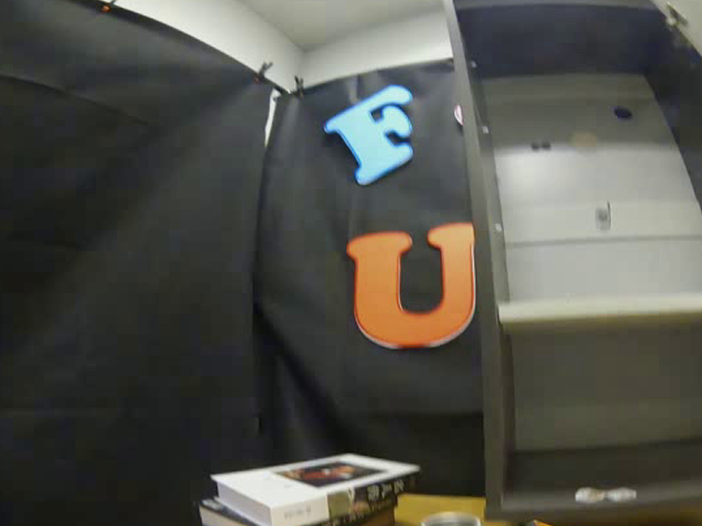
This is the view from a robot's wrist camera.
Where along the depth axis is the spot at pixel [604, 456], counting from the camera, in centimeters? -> The depth is 39.7 centimeters.
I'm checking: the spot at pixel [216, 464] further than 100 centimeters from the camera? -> No
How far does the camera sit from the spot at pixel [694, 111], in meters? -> I'd estimate 0.449 meters.
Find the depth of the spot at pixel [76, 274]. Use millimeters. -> Its depth is about 735 millimeters.
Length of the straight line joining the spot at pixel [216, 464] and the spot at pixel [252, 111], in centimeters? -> 107.0 centimeters
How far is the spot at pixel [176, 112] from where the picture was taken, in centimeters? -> About 97.0 centimeters.
